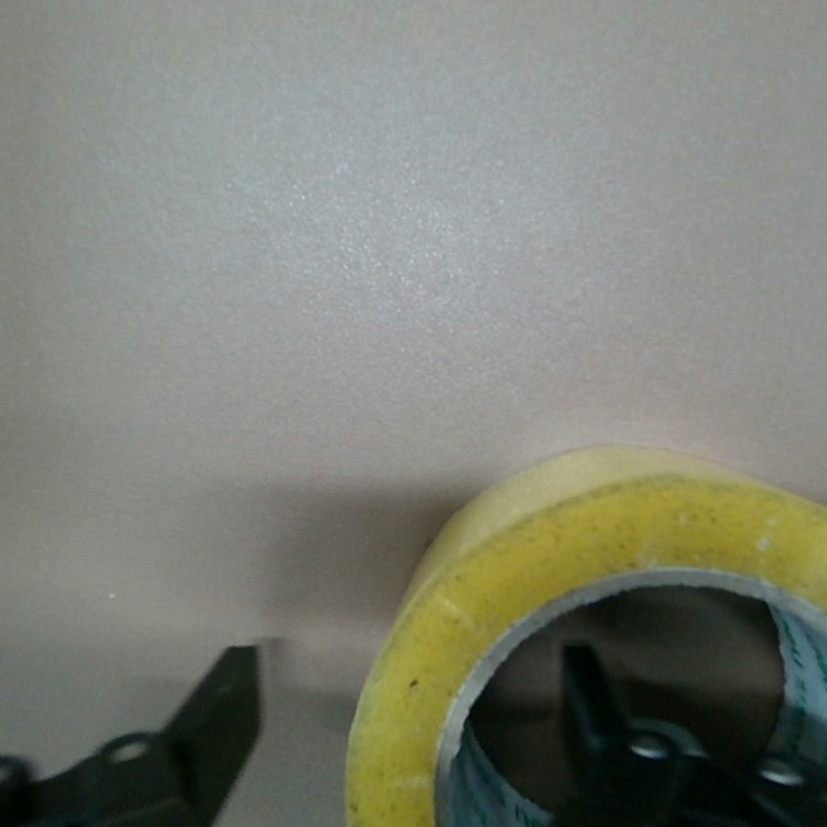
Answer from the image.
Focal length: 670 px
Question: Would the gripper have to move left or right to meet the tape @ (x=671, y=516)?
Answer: right

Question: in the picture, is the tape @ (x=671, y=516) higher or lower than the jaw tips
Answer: higher

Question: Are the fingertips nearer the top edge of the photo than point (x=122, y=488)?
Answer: no

